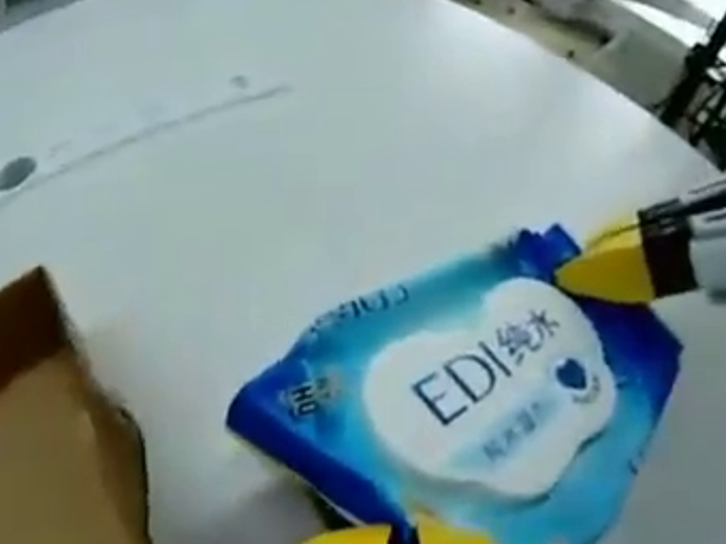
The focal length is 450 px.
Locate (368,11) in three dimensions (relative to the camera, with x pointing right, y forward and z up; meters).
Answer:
(-0.001, 0.574, 0.377)

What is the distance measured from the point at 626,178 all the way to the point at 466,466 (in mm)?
366

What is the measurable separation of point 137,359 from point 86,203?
0.135 m

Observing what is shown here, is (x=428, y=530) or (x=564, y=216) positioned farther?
(x=564, y=216)

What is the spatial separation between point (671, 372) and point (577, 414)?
0.232 feet

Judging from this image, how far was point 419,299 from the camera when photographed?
0.164 metres

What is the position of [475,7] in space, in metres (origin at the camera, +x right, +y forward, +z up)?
(0.845, 3.143, 2.180)

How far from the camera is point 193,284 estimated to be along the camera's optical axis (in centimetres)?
23.1

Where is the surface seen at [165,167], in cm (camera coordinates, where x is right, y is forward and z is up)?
(-14.0, 29.3, 7.6)

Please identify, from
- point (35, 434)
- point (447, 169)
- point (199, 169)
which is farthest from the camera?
point (447, 169)

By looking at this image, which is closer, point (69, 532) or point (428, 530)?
point (428, 530)

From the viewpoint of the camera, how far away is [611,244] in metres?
0.172

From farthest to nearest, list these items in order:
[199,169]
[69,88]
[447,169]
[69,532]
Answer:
[69,88], [447,169], [199,169], [69,532]

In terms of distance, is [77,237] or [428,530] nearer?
[428,530]

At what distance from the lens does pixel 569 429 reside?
0.461 feet

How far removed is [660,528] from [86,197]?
0.400 metres

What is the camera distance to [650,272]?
0.155 metres

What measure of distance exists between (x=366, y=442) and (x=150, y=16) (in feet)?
2.128

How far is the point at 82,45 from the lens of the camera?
44.7cm

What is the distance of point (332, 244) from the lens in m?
0.261

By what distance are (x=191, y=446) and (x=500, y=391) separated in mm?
131

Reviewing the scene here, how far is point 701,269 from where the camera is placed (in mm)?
136

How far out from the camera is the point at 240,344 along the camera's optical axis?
21.1 cm
